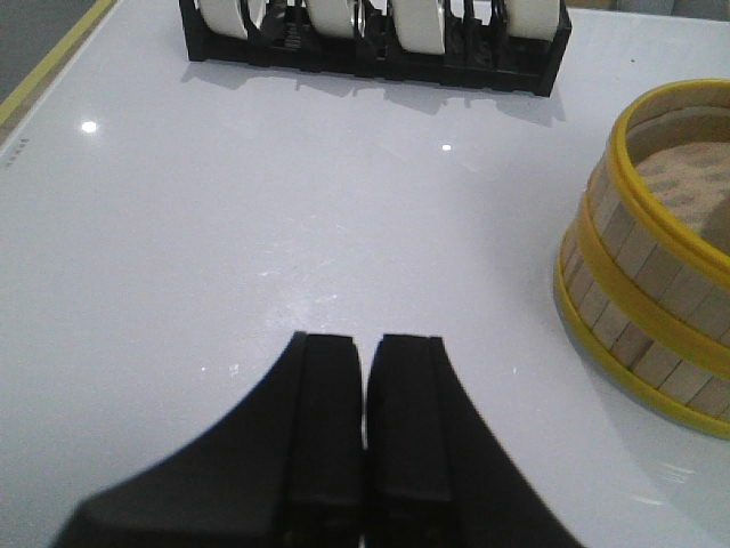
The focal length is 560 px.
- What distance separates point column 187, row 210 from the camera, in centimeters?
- 47.1 centimeters
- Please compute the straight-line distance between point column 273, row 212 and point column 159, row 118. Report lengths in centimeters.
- 18.0 centimeters
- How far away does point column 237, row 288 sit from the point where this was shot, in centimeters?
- 41.9 centimeters
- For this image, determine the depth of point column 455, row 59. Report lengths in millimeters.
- 616 millimeters
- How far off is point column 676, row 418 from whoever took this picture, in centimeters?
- 36.2 centimeters
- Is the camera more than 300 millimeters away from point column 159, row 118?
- yep
